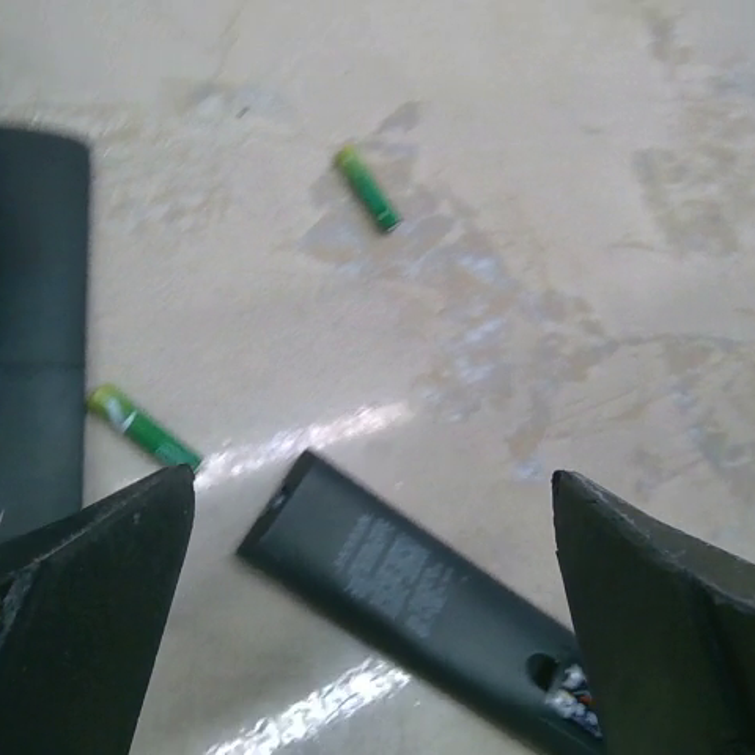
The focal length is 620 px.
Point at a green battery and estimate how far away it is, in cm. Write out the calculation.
Position in the image: (106, 400)
Edges: (93, 391), (196, 470)
Size in the image = √((196 − 93)² + (470 − 391)²) = 130 px
Actual size ≈ 4.3 cm
Distance = focal length × actual size / size in the image = 620 × 4.3 / 130 = 20.5 cm
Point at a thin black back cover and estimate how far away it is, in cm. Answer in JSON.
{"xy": [11, 475], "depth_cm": 18.5}
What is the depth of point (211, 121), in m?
0.270
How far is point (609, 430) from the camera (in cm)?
30.4
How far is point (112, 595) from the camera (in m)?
0.104
